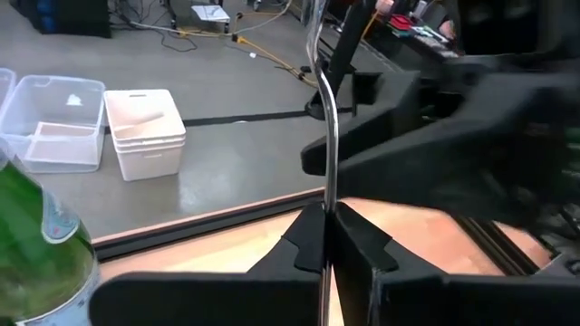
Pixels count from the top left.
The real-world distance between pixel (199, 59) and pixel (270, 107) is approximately 0.8 meters.
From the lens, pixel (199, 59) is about 2.6 meters away.
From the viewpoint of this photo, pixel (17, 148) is 1.3 meters away.
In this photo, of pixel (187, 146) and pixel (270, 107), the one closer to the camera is pixel (187, 146).
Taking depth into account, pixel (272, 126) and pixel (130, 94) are 1.0 meters apart.
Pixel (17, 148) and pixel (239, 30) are 2.5 meters apart.
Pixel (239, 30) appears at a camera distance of 3.2 meters.
